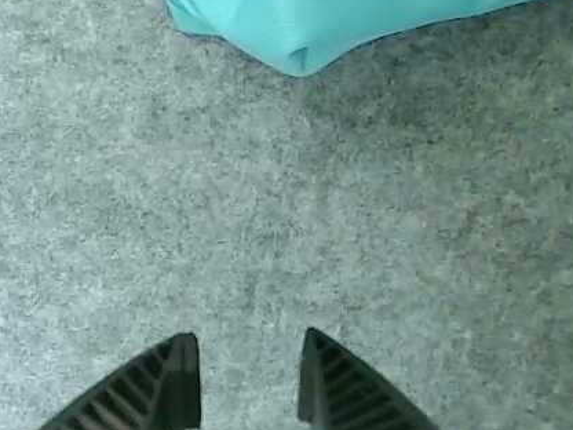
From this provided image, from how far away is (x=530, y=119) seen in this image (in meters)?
0.26

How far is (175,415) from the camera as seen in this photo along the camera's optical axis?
11.7 centimetres

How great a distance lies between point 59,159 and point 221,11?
9.3 centimetres

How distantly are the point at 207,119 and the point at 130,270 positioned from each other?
0.234ft

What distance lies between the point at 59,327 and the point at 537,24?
0.23 metres

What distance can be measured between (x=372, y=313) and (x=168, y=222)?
0.09 metres

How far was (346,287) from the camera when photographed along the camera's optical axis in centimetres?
26.0

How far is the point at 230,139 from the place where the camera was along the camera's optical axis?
0.843 ft

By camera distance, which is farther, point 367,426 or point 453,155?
point 453,155

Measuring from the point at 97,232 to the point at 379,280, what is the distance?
120mm

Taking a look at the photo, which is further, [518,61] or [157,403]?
[518,61]

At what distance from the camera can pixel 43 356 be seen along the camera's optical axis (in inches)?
10.21

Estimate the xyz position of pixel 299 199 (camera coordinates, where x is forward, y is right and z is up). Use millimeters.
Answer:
(258, 5, 6)

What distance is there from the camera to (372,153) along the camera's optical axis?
258mm

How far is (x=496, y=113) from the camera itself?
0.849ft

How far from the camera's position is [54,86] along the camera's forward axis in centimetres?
25.5

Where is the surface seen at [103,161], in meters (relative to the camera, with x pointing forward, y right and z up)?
(0.257, -0.076, 0.022)

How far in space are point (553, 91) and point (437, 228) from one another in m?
0.07

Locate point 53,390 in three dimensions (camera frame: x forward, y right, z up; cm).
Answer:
(26.0, -10.1, -7.6)

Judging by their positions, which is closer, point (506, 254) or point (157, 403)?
point (157, 403)

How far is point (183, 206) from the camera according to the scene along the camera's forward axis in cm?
25.8
